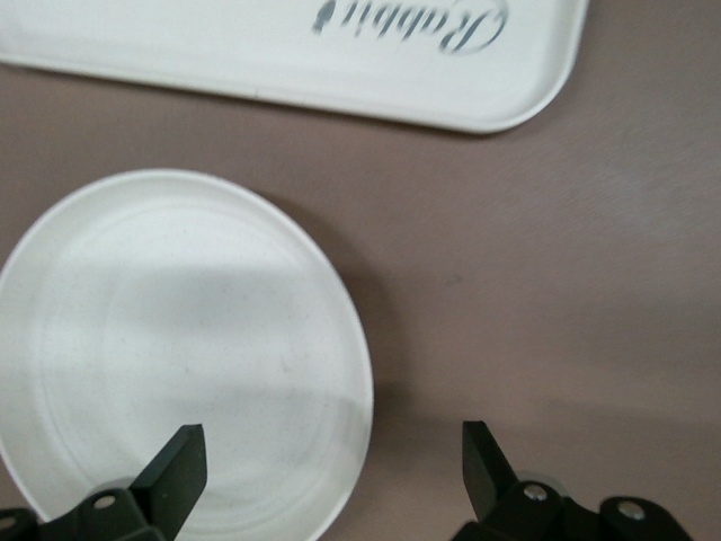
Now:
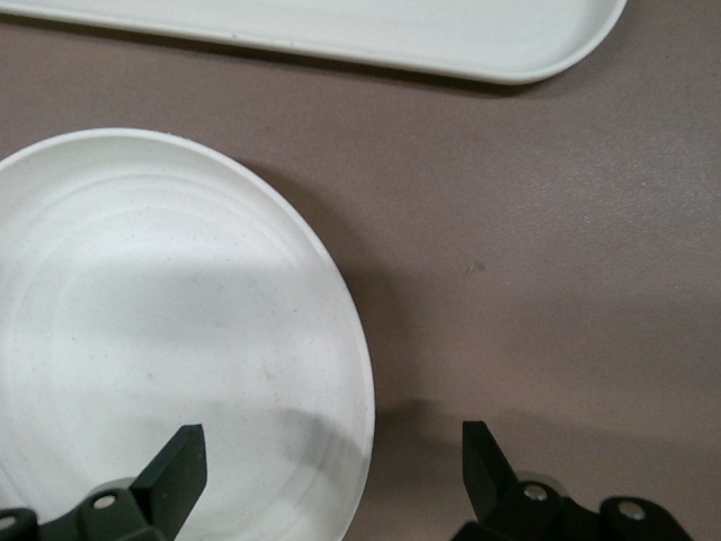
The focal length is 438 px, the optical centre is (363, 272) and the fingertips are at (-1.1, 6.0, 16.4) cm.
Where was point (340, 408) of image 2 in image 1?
[345, 395]
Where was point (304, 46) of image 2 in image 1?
[314, 102]
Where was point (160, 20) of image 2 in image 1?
[195, 79]
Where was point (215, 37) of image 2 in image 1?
[241, 94]
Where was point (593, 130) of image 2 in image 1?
[549, 168]
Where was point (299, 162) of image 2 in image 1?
[309, 193]
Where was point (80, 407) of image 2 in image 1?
[128, 396]
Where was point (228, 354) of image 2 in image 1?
[251, 352]
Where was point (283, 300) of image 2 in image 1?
[297, 307]
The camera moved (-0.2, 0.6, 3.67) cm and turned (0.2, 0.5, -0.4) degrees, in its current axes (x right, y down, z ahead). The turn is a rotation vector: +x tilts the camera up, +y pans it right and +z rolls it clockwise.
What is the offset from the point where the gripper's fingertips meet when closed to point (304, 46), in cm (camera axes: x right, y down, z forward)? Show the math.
Match in image 1: (314, 102)
Lens distortion: small
With the camera's turn undone = (314, 102) rotated by (-0.2, -0.5, 0.4) degrees = (311, 103)
Disparity in y = 103 - 46 = 57 px
Pixels from centre = 103 - 272 = -169 px
Depth = (focal length * move down - pixels from centre * move ahead) / disparity = (438 * 0.6 - (-169) * 3.67) / 57 = (262.8 - (-620.23)) / 57 = 883.03 / 57 = 15.5 cm
Right of the camera = (x - centre x) * depth / focal length = (304 - 363) * 15.5 / 438 = -2.1 cm
Down from the camera = (y - centre y) * depth / focal length = (46 - 272) * 15.5 / 438 = -8.0 cm
Offset = (right, down, depth) - fingertips = (-2.1, -8.0, 15.5) - (-1.1, 6.0, 16.4) = (-1.0, -14.0, -0.9) cm
Between the fingers? no
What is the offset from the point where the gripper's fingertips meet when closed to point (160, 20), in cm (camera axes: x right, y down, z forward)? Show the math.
Match in image 1: (195, 79)
Lens distortion: small
With the camera's turn undone = (195, 79) rotated by (-0.2, -0.5, 0.4) degrees = (192, 79)
Disparity in y = 79 - 20 = 59 px
Pixels from centre = 79 - 272 = -193 px
Depth = (focal length * move down - pixels from centre * move ahead) / disparity = (438 * 0.6 - (-193) * 3.67) / 59 = (262.8 - (-708.31)) / 59 = 971.11 / 59 = 16.5 cm
Right of the camera: about -7.8 cm
Down from the camera: about -9.6 cm
Offset = (right, down, depth) - fingertips = (-7.8, -9.6, 16.5) - (-1.1, 6.0, 16.4) = (-6.7, -15.6, 0.1) cm
Between the fingers? no
